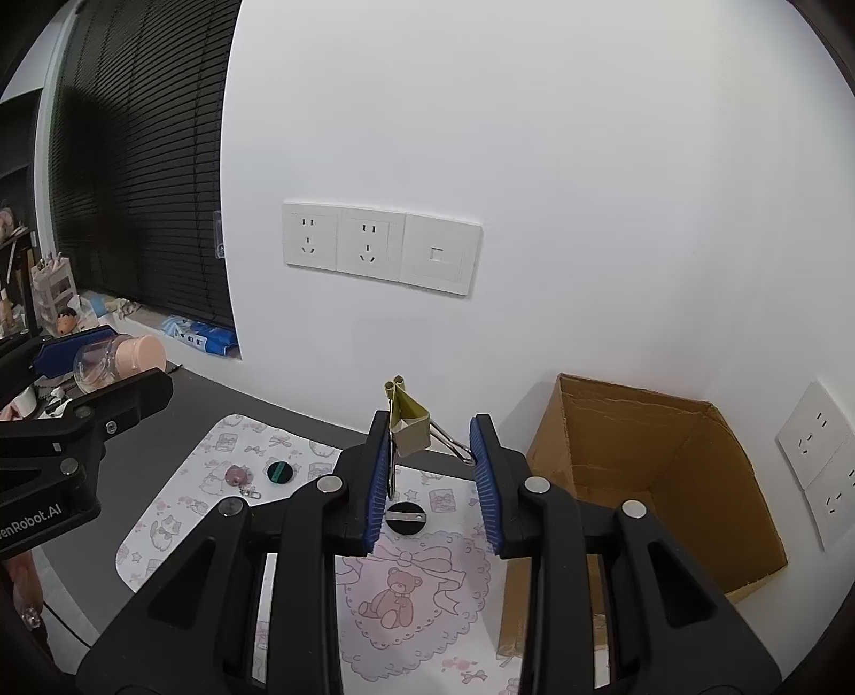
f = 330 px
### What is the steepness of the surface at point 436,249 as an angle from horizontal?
89°

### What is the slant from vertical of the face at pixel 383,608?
90°

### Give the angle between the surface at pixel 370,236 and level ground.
90°

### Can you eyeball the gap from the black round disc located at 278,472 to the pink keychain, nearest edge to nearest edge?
3 centimetres

